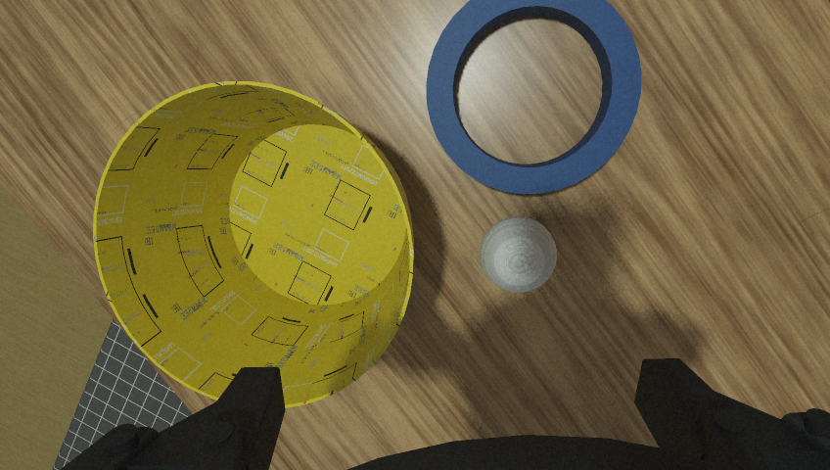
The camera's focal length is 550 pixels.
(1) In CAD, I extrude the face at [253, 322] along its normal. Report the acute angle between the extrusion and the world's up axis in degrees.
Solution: 79°.
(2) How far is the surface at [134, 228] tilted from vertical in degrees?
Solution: 9°.
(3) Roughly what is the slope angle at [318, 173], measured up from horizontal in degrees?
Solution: 0°.
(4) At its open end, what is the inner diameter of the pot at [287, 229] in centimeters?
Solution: 13.5 cm.
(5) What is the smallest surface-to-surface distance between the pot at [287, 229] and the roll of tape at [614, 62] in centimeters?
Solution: 2.6 cm.
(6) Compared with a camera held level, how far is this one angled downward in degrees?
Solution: 76°.
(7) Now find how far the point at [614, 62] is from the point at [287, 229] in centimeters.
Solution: 19.3 cm.
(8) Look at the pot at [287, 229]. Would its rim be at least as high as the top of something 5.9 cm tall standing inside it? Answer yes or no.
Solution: Yes.
